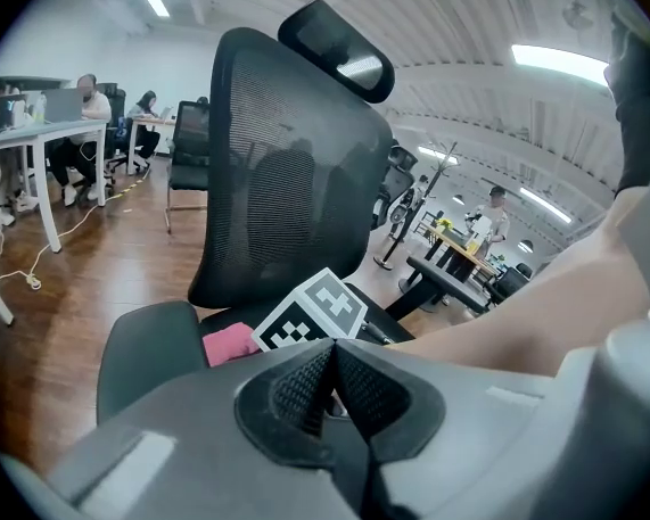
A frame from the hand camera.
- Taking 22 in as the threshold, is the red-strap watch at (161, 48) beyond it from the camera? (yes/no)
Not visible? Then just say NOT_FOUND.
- NOT_FOUND
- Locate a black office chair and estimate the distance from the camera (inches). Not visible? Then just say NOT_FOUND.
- (294, 165), 12 in
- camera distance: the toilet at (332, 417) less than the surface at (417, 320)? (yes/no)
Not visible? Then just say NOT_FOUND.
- NOT_FOUND
